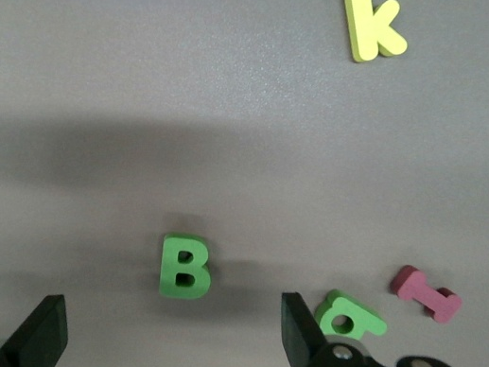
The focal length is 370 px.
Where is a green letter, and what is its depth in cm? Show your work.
Location: (184, 273)
Edge pixels: (185, 235), (185, 298)
Span in pixels = 298 − 235 = 63 px
Actual span ≈ 3.2 cm
Depth = focal length × actual span ÷ span in pixels = 370 × 3.2 ÷ 63 = 18.8 cm
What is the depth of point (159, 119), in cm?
17.4
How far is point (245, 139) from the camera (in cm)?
17.6
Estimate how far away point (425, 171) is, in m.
0.181
